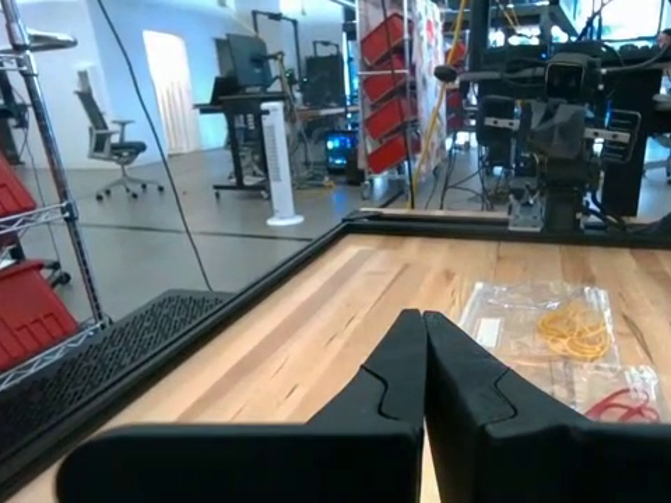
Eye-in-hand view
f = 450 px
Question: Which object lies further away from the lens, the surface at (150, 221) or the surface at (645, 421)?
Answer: the surface at (150, 221)

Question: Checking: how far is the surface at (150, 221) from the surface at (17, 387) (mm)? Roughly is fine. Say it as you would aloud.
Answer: three thousand four hundred ninety-two millimetres

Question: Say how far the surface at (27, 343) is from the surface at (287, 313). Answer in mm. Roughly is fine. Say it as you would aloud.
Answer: nine hundred fifty-six millimetres

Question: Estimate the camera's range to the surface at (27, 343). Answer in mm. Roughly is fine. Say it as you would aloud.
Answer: one thousand one hundred eighty-three millimetres

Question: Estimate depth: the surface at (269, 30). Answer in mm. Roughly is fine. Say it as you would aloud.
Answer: four thousand five hundred seventy-three millimetres

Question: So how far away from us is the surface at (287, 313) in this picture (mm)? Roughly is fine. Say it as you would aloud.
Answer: five hundred forty-four millimetres

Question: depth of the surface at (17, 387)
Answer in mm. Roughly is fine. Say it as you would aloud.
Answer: seven hundred twenty-three millimetres

